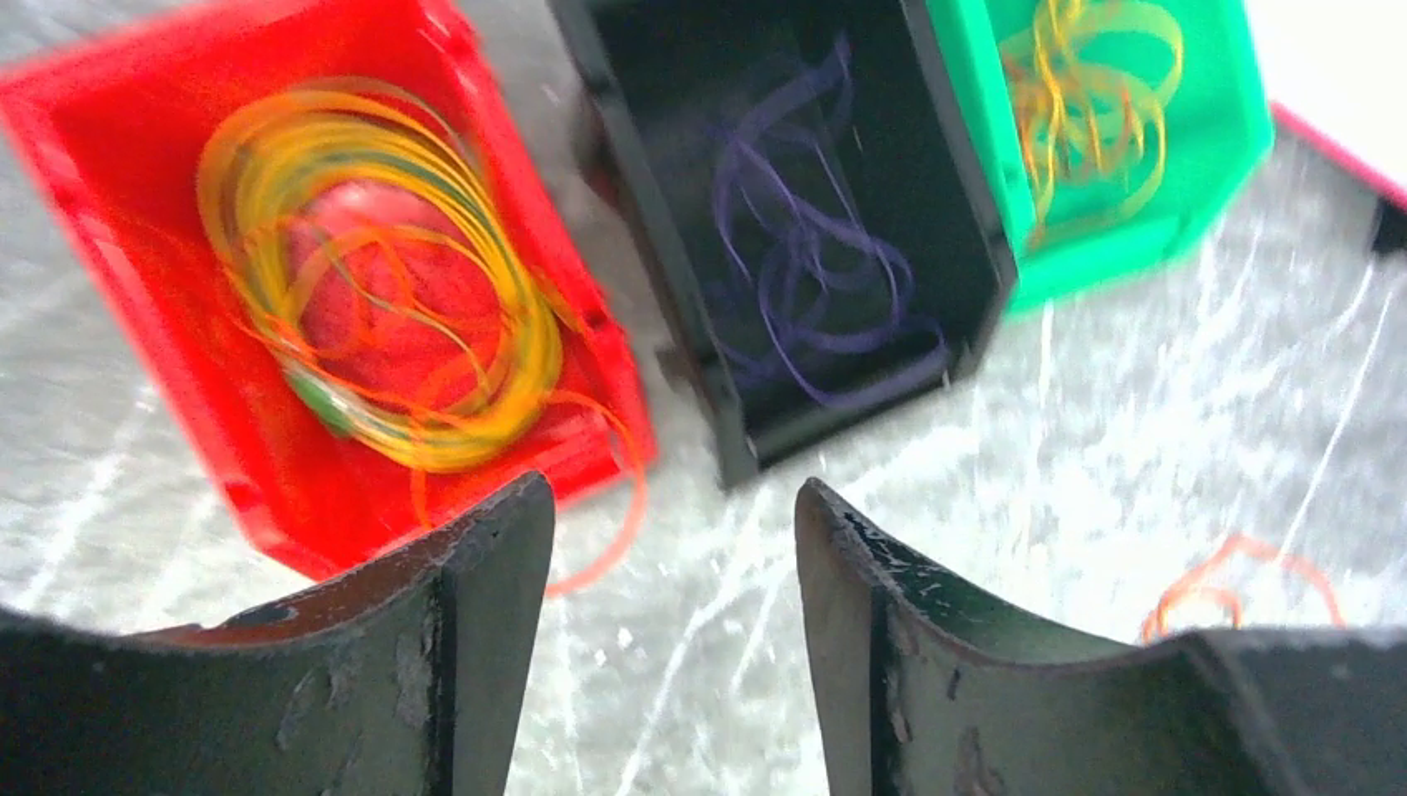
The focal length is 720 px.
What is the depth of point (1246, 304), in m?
0.373
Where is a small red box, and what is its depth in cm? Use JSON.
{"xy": [115, 106], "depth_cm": 19.9}
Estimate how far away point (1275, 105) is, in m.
0.350
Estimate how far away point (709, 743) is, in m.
0.319
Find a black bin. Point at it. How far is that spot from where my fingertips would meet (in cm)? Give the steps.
Where the fingertips would meet: at (672, 486), depth ≈ 14.9 cm
Black bin: at (774, 141), depth ≈ 30.6 cm
Ahead = object depth - fingertip depth = 30.6 - 14.9 = 15.7 cm
Right of the fingertips ≈ 3.7 cm
Down from the fingertips ≈ -12.9 cm
Straight-line distance = √(ahead² + right² + down²) = √(15.7² + 3.7² + (-12.9)²) = 20.7 cm
